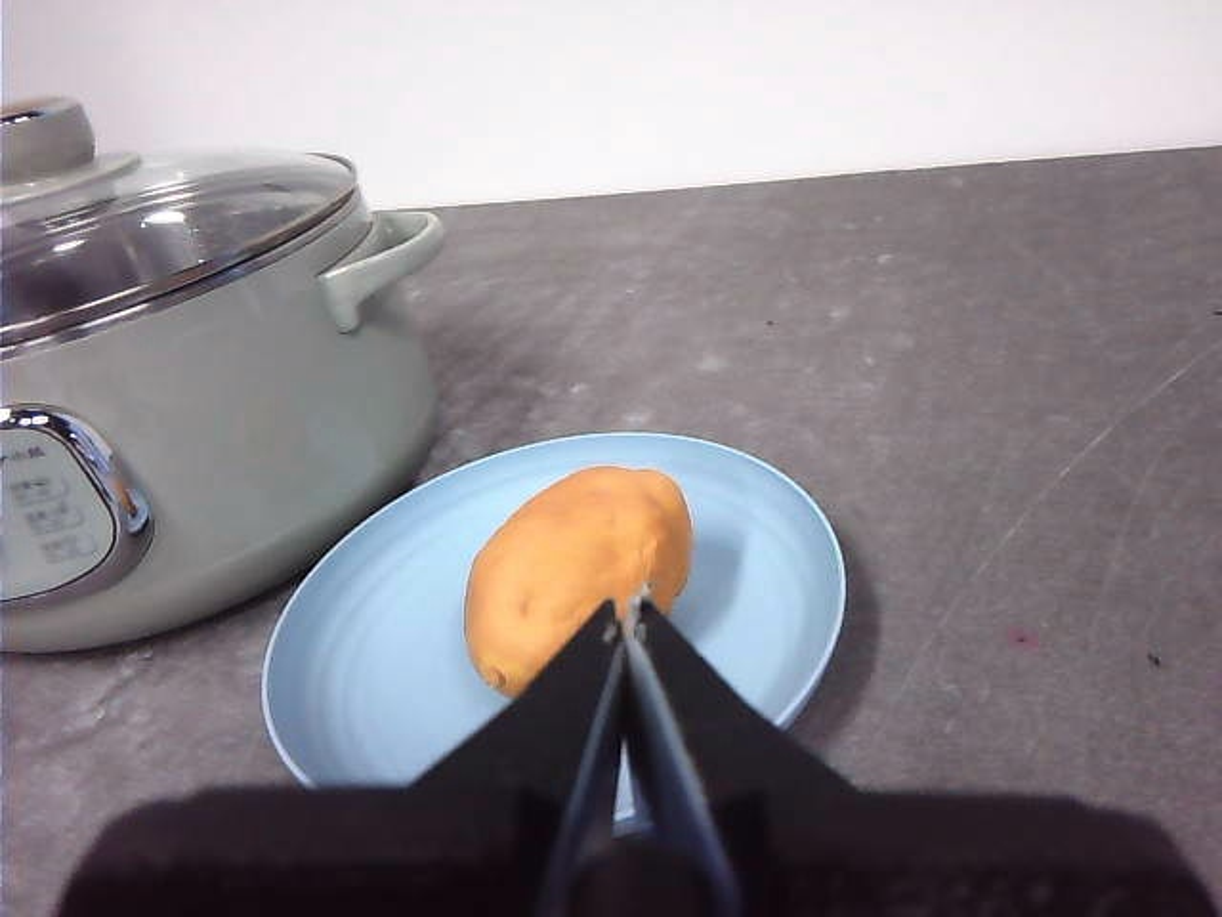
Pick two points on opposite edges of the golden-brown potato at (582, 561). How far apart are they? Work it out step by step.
Physical span ≈ 8.4 cm
Opposite edges: (464, 629), (685, 503)
Span in pixels = √((685 - 464)² + (629 - 503)²) = 254 px
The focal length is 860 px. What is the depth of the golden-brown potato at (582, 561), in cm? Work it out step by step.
Depth = focal length × physical span / span in pixels = 860 × 8.4 / 254 = 28.4 cm
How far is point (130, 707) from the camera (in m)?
0.322
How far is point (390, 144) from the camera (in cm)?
85.9
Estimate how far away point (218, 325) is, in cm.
30.4
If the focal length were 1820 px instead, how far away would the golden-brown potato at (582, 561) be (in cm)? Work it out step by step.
Depth = focal length × physical span / span in pixels = 1820 × 8.4 / 254 = 60.2 cm
